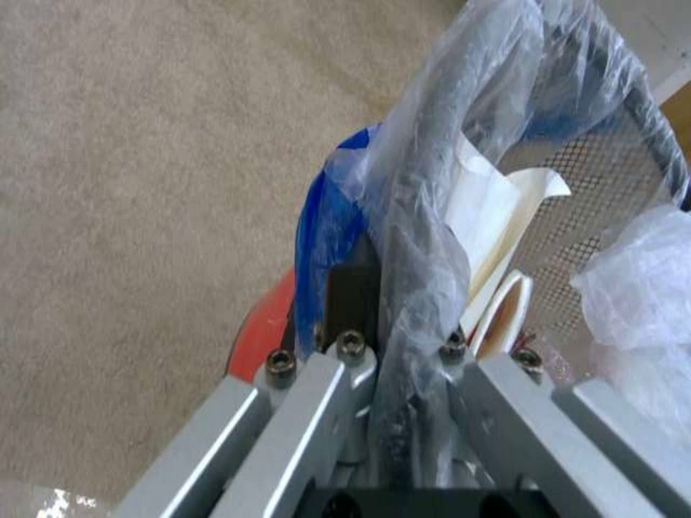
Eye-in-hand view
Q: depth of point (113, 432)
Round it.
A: Approximately 36 centimeters
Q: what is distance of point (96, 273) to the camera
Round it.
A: Approximately 41 centimeters
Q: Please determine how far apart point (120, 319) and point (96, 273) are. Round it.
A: Approximately 5 centimeters
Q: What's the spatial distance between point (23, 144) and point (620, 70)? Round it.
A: Approximately 58 centimeters
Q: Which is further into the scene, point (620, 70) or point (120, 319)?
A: Point (120, 319)
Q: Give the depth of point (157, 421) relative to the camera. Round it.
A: Approximately 38 centimeters
